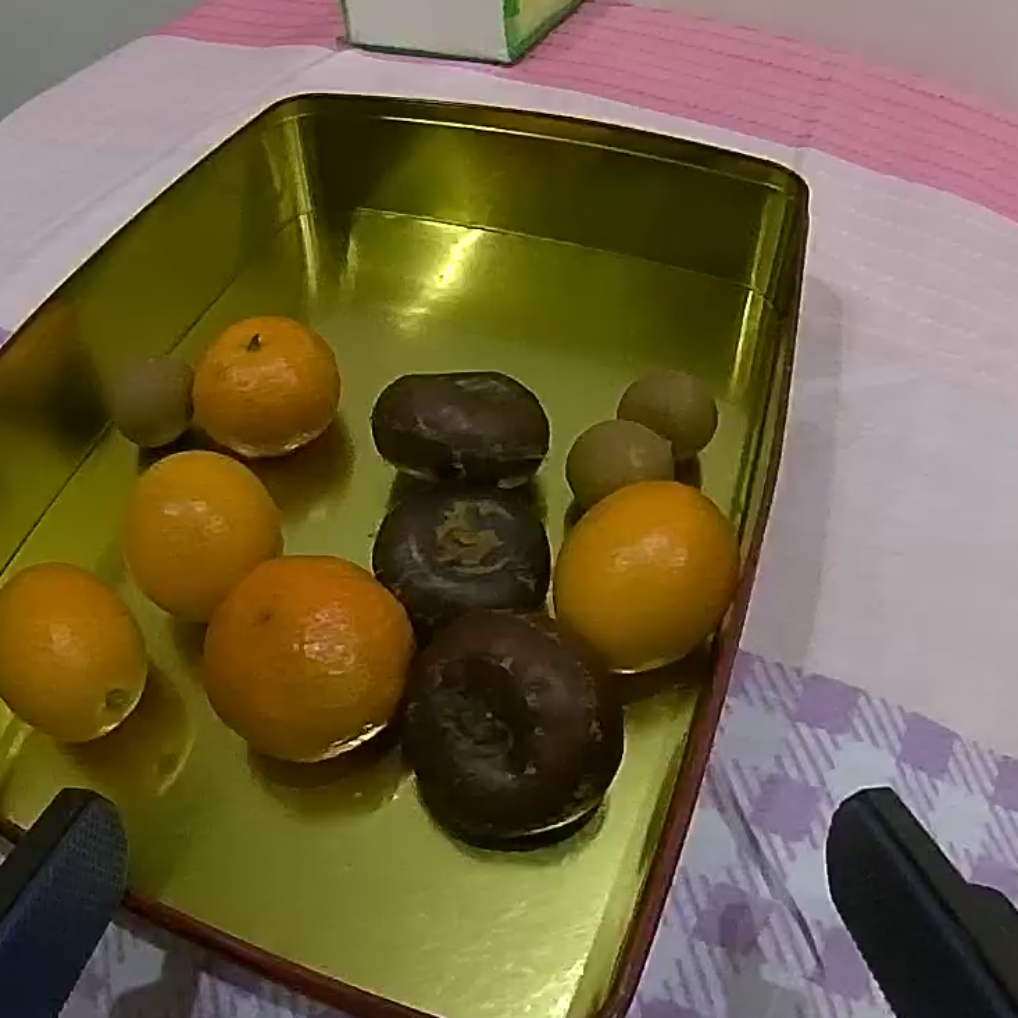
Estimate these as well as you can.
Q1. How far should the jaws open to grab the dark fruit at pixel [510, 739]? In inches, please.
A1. 1.6 in

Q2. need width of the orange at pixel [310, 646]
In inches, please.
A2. 1.5 in

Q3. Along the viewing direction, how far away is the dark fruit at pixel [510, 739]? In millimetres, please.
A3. 149 mm

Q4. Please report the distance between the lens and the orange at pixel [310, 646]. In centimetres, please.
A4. 15.2 cm

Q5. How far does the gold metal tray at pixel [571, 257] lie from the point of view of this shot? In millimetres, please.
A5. 265 mm

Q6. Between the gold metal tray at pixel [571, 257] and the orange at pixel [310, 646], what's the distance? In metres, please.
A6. 0.170 m

